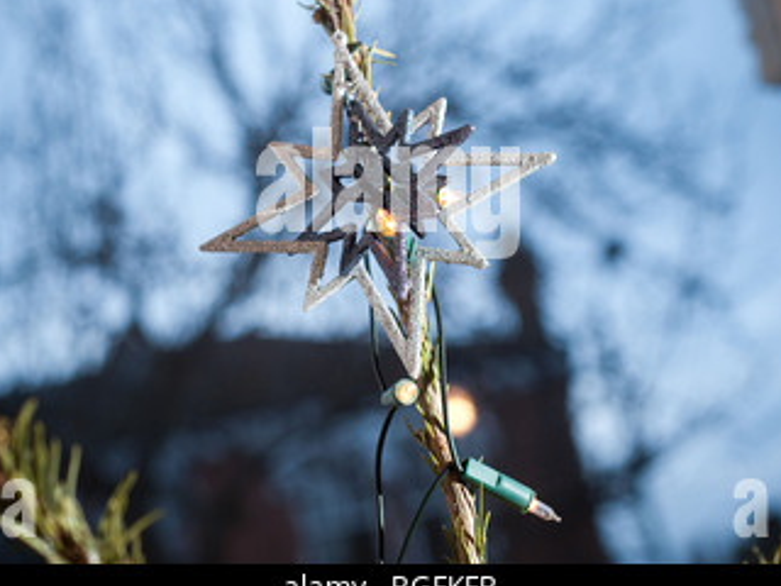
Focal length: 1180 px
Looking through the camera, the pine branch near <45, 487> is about 40.7 centimetres away.
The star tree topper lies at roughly 37.1 centimetres from the camera.
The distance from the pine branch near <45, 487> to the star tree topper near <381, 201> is 15.6 centimetres.
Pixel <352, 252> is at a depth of 37.2 centimetres.
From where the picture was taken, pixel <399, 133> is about 36.7 centimetres away.
